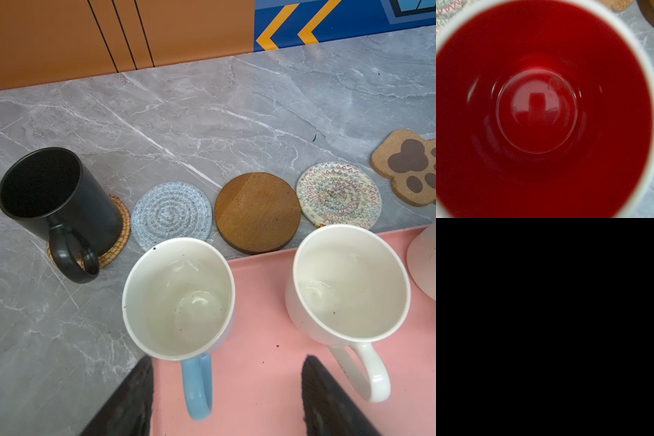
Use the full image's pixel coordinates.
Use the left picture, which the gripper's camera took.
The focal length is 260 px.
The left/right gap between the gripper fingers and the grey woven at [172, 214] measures 7.0 centimetres left.
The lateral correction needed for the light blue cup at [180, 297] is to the left.
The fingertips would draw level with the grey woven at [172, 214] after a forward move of 24.4 centimetres.
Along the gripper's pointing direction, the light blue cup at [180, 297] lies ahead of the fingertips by 15.8 centimetres.
